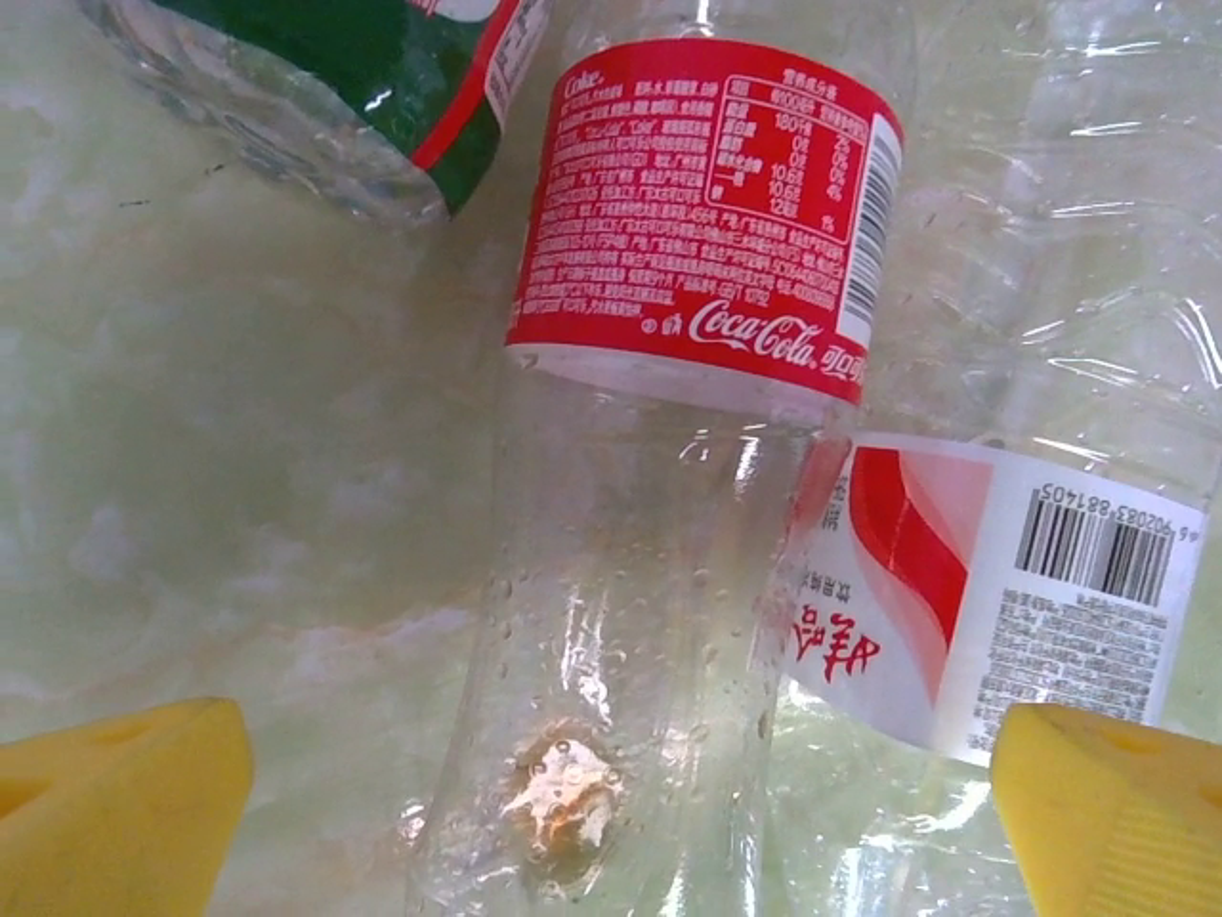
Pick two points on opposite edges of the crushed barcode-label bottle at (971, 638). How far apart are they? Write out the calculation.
Actual size ≈ 4.7 cm
Opposite edges: (944, 753), (1015, 456)
Size in pixels = √((1015 − 944)² + (753 − 456)²) = 305 px
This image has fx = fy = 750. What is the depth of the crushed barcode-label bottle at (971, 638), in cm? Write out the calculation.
Depth = focal length × actual size ÷ size in pixels = 750 × 4.7 ÷ 305 = 11.6 cm
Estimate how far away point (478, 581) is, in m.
0.16
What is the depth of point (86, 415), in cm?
14.3
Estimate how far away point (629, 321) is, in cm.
10.4
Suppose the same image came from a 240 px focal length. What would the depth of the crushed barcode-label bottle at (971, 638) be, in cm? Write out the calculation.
Depth = focal length × actual size ÷ size in pixels = 240 × 4.7 ÷ 305 = 3.7 cm
